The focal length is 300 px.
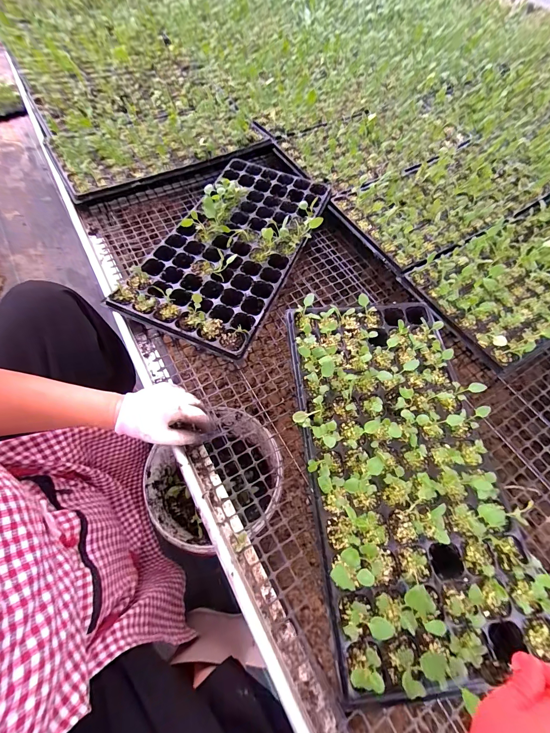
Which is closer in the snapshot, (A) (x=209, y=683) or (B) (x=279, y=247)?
(A) (x=209, y=683)

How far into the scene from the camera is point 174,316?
528 mm

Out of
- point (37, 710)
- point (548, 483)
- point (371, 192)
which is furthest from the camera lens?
point (371, 192)

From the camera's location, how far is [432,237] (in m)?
0.67

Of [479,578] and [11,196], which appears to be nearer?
[479,578]

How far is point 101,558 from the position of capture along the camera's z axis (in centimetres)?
42.6

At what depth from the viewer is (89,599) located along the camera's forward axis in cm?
37.2

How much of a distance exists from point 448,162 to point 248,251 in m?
0.60

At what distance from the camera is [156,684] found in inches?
14.09

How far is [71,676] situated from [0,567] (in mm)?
131

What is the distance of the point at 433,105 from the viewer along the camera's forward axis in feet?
2.88

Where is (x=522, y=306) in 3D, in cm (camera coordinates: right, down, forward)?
(47.4, -11.6, 57.8)

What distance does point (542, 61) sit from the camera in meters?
1.02

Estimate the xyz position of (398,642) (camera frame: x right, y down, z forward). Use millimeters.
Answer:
(139, 312, 341)

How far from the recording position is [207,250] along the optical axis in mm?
610

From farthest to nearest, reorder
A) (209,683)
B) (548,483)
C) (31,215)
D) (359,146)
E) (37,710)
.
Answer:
(31,215)
(359,146)
(548,483)
(209,683)
(37,710)

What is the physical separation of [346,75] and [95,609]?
1.42 meters

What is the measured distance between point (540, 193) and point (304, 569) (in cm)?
106.0

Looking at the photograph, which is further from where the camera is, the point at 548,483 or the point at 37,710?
the point at 548,483

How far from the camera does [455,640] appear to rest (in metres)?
0.34

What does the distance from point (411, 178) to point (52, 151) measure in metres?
0.81

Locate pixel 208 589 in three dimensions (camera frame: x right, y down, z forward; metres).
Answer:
(-0.157, 0.521, 0.707)

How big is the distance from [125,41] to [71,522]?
114.2 centimetres
